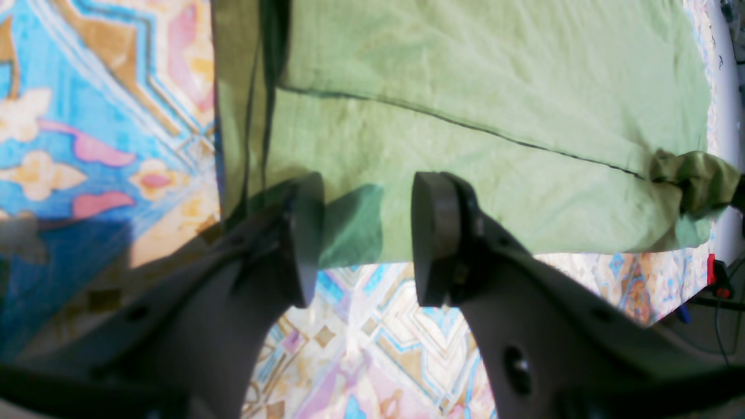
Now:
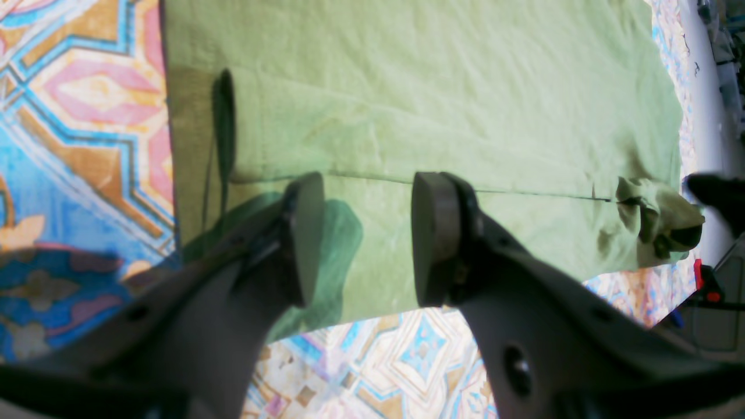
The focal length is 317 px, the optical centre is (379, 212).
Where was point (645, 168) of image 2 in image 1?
[677, 147]
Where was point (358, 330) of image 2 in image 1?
[382, 274]
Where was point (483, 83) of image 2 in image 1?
[531, 28]
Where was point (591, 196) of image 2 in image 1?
[626, 169]
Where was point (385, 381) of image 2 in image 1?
[406, 332]
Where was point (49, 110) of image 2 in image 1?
out of view
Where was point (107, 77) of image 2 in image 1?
out of view
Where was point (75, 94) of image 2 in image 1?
out of view
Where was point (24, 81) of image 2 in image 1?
out of view
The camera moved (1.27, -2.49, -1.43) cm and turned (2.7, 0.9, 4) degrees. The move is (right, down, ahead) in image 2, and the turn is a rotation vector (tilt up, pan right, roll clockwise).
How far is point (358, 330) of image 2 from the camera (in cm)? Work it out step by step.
In image 1: (382, 274)
Lens distortion: small
Corrected for the turn = (382, 274) rotated by (-2.7, -0.9, -4) degrees = (382, 289)
Shift in y = 289 - 330 = -41 px
Pixels from centre = 289 - 212 = 77 px
Depth = (focal length × move down - pixels from centre × move ahead) / shift = (317 × (-2.49) - 77 × (-1.43)) / (-41) = (-789.33 - (-110.11)) / (-41) = -679.22 / (-41) = 16.6 cm
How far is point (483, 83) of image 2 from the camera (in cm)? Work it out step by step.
In image 1: (531, 28)
Lens distortion: small
Corrected for the turn = (531, 28) rotated by (-2.7, -0.9, -4) degrees = (509, 39)
Shift in y = 39 - 83 = -44 px
Pixels from centre = 39 - 212 = -173 px
Depth = (focal length × move down - pixels from centre × move ahead) / shift = (317 × (-2.49) - (-173) × (-1.43)) / (-44) = (-789.33 - 247.39) / (-44) = -1036.72 / (-44) = 23.6 cm
